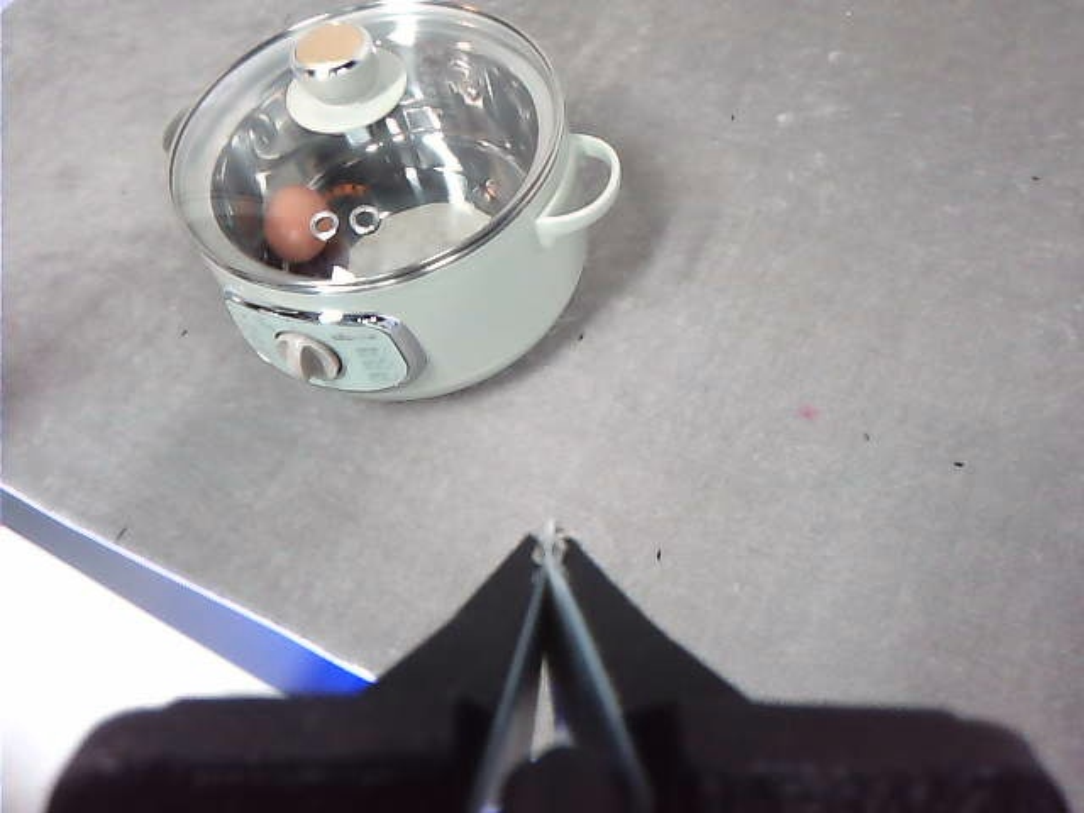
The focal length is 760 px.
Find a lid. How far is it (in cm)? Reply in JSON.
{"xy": [378, 139], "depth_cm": 52.3}
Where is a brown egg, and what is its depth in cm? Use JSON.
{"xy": [292, 207], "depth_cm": 49.4}
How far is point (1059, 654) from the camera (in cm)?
39.5
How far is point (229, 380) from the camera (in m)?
0.544
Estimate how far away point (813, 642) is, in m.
0.413
